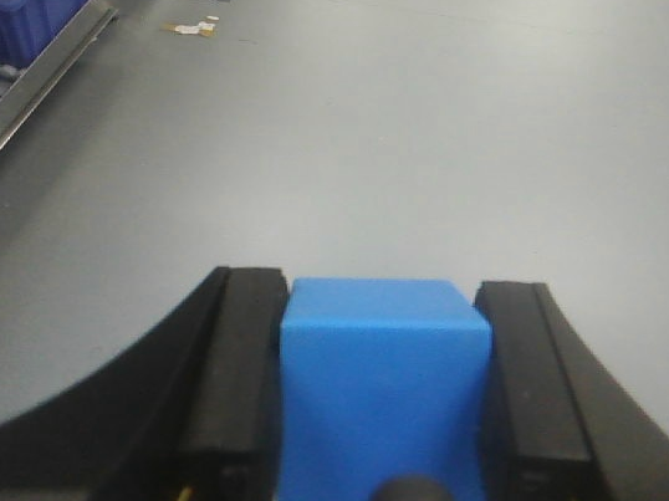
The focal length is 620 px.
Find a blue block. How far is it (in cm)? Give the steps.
Location: (384, 358)
Edges: (383, 480), (387, 280)
Apparent span = sqrt((387 - 383)**2 + (480 - 280)**2) = 200 px
Physical span ~ 3.6 cm
Distance = focal length * physical span / apparent span = 620 * 3.6 / 200 = 11.2 cm
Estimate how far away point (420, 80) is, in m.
1.638
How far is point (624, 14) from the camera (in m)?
1.877
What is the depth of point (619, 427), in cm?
8.3
